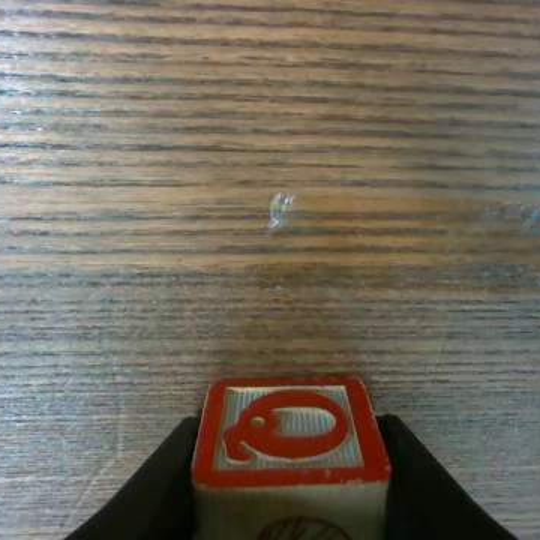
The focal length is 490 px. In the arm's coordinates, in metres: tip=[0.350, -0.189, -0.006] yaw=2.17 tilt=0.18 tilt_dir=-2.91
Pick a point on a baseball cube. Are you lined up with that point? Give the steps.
Baseball cube: pixel (290, 459)
Spot straight below the gripper: (288, 426)
Offset right in the picture ~ -0.002 m
Offset up in the picture ~ 0.012 m (measured parallel to the ground, though from here the point appears below the landing spot)
Picture right, in the arm's axes = (cos(yaw), sin(yaw)) = (cos(2.17), sin(2.17)) = (-0.564, 0.826)
Picture up, in the arm's axes = (-sin(yaw), cos(yaw)) = (-0.826, -0.564)
Move = offset right * picture right + offset up * picture up = -0.002 * (-0.564, 0.826) + 0.012 * (-0.826, -0.564) = (-0.009, -0.008) m
New position = tip + move = (0.350, -0.189) + (-0.009, -0.008) = (0.341, -0.197) m
Distance to move = sqrt((-0.009)**2 + (-0.008)**2) = 0.012 m
Lined up (within 0.02 m)? 0.012 < 0.02, so yes
